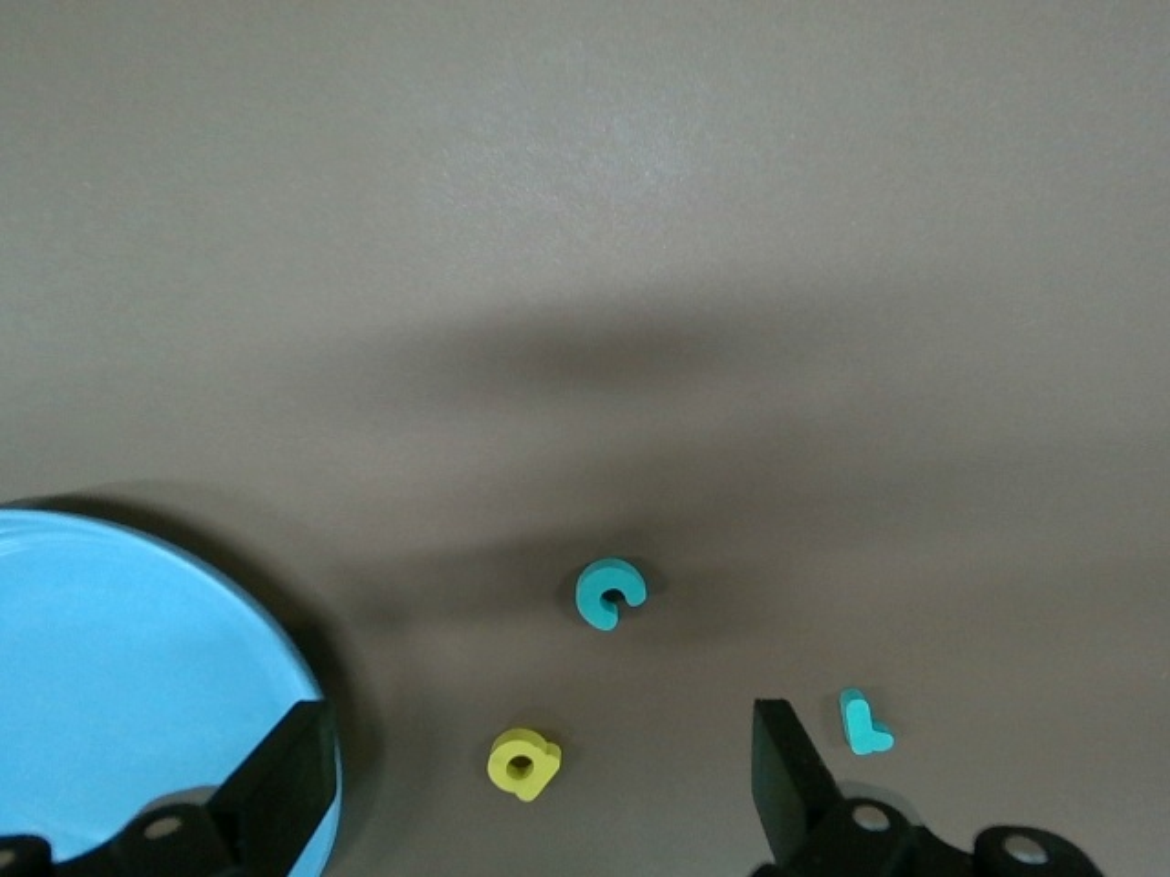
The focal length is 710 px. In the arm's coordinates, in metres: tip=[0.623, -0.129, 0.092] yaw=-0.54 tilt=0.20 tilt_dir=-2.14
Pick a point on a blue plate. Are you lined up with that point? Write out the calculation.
Blue plate: at (110, 678)
Where the gripper would land: (563, 541)
Gap right in the image ≈ -0.173 m
Gap up in the image ≈ -0.050 m
Image right, in the arm's axes = (cos(yaw), sin(yaw)) = (cos(-0.54), sin(-0.54)) = (0.858, -0.514)
Image up, in the arm's axes = (-sin(yaw), cos(yaw)) = (0.514, 0.858)
Move = gap right · image right + gap up · image up = -0.173 · (0.858, -0.514) + (-0.050) · (0.514, 0.858) = (-0.174, 0.046) m
New position = tip + move = (0.623, -0.129) + (-0.174, 0.046) = (0.449, -0.083) m
Distance to move = √((-0.174)² + 0.046²) = 0.180 m
Lined up (within 0.02 m)? 0.180 ≥ 0.02, so no
